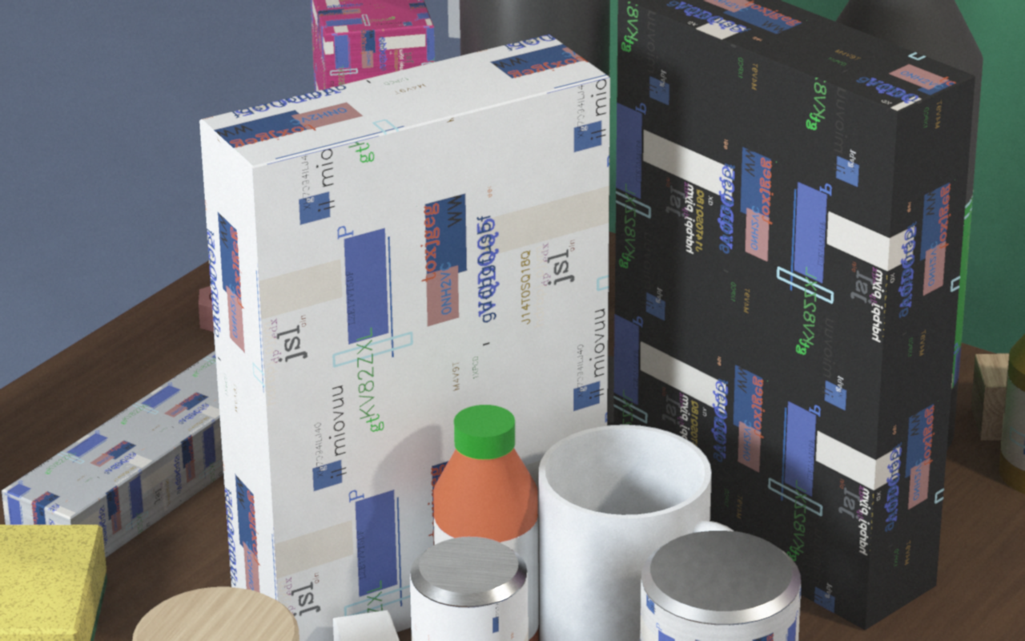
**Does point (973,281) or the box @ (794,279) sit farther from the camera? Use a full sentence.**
Between the box @ (794,279) and point (973,281), the one that lies farther from the camera is point (973,281).

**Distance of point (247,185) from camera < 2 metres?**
yes

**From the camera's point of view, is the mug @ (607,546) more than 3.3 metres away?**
no

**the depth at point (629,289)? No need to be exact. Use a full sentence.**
From the viewpoint of this photo, point (629,289) is 1.6 metres away.

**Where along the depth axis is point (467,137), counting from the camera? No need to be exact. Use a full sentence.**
Seen from the camera, point (467,137) lies at a depth of 1.4 metres.

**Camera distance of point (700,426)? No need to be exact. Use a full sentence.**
The camera sees point (700,426) at a depth of 1.5 metres.

